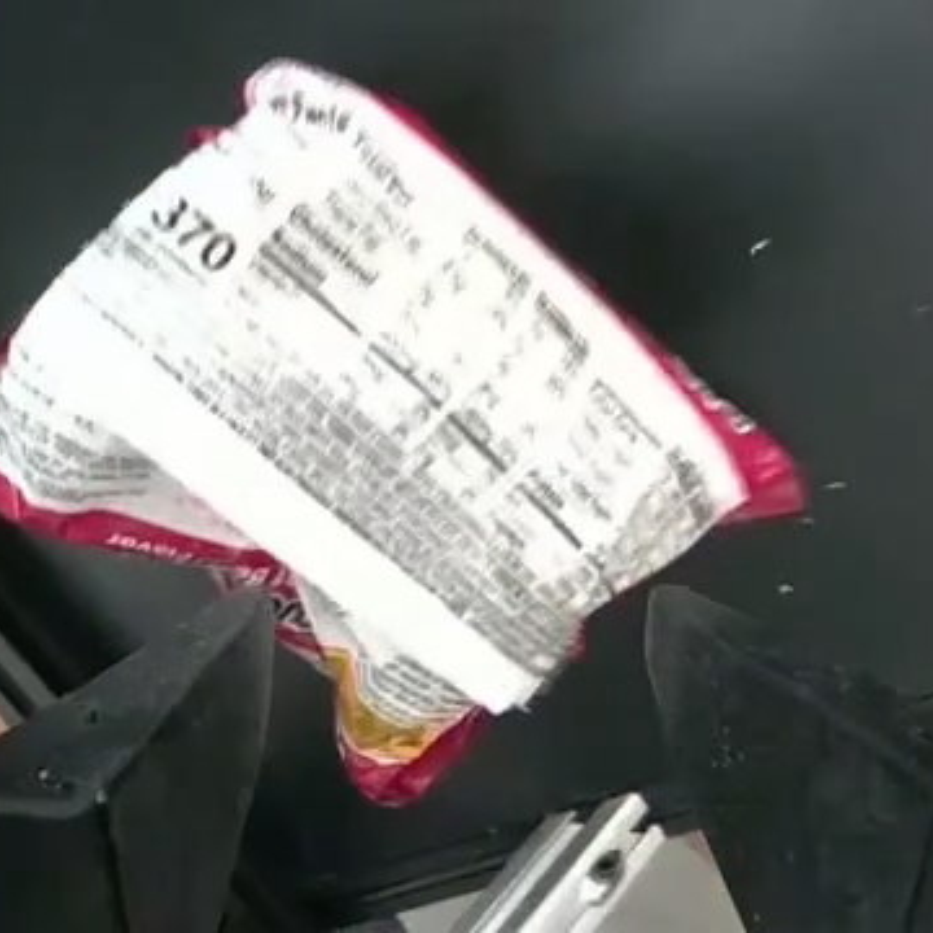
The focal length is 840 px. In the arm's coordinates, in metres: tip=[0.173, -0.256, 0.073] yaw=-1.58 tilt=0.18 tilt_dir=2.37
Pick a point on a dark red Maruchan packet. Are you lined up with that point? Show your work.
Dark red Maruchan packet: pixel (377, 413)
Spot straight below the gripper: (464, 599)
Offset right in the picture: about -0.012 m
Offset up in the picture: about 0.025 m
Picture right, in the arm's axes = (cos(yaw), sin(yaw)) = (cos(-1.58), sin(-1.58)) = (-0.009, -1.000)
Picture up, in the arm's axes = (-sin(yaw), cos(yaw)) = (1.000, -0.009)
Move = offset right * picture right + offset up * picture up = -0.012 * (-0.009, -1.000) + 0.025 * (1.000, -0.009) = (0.025, 0.012) m
New position = tip + move = (0.173, -0.256) + (0.025, 0.012) = (0.198, -0.244) m
Length of the move = sqrt(0.025^2 + 0.012^2) = 0.028 m
Lined up (within 0.02 m)? 0.028 >= 0.02, so no
